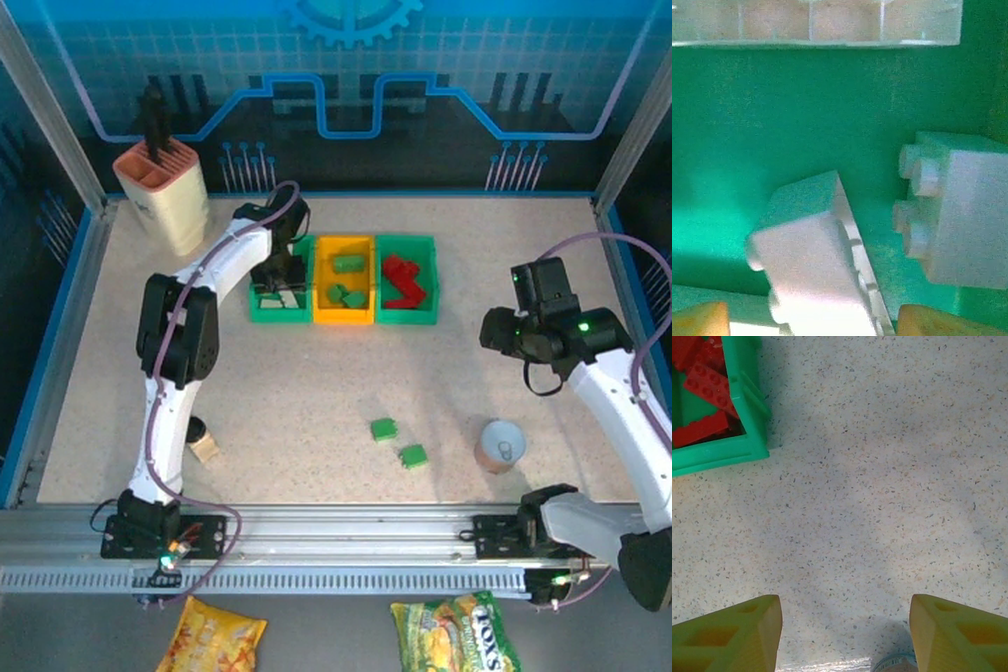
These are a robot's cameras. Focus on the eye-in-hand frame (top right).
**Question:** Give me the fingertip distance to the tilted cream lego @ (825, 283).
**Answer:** about 1.4 centimeters

